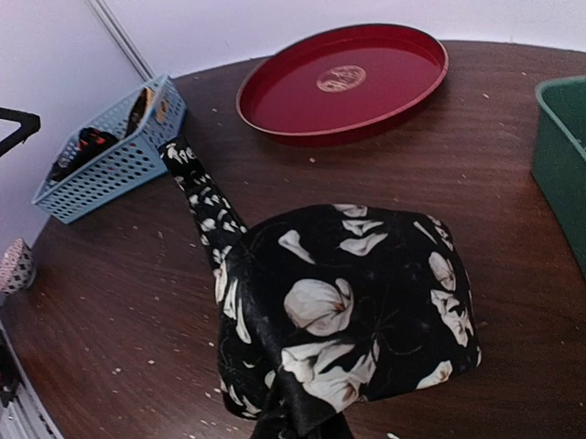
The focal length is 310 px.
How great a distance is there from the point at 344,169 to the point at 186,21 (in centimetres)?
56.7

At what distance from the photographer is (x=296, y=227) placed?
9.5cm

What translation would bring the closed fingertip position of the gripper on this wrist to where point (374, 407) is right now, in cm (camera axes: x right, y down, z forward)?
(5.0, 7.3, 8.6)

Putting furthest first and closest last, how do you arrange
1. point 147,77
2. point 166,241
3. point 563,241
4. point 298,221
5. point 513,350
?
point 147,77 → point 166,241 → point 563,241 → point 513,350 → point 298,221

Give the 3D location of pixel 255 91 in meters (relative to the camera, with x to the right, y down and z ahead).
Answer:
(-0.066, -0.195, 0.455)

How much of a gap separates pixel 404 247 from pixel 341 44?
1.575 feet

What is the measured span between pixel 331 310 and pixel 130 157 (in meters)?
0.408

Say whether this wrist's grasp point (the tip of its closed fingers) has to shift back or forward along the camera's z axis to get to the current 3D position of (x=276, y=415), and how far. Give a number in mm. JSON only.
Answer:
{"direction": "back", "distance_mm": 26}

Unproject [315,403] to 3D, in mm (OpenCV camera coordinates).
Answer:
(4, 44, 65)

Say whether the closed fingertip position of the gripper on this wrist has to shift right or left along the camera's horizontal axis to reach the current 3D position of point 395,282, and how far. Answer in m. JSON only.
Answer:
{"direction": "right", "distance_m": 0.030}

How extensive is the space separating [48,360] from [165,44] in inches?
28.66

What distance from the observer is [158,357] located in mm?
255

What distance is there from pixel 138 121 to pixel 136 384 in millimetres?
412

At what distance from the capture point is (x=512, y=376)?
0.153 m

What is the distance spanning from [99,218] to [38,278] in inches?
7.14

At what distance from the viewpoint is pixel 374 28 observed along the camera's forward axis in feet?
1.455

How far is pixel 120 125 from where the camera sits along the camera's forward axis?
548mm

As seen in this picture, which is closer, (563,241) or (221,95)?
(563,241)

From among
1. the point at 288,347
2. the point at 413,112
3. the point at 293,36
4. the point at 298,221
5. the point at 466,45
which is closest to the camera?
the point at 288,347

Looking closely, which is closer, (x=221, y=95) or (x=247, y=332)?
(x=247, y=332)

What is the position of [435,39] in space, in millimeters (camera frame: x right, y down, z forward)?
(193, -248, 357)

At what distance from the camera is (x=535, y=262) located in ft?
0.619

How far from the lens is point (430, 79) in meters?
0.341

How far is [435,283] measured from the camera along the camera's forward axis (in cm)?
10.5

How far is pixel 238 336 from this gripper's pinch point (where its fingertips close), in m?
0.026

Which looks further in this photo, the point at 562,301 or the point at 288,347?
the point at 562,301

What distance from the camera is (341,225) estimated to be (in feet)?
0.335
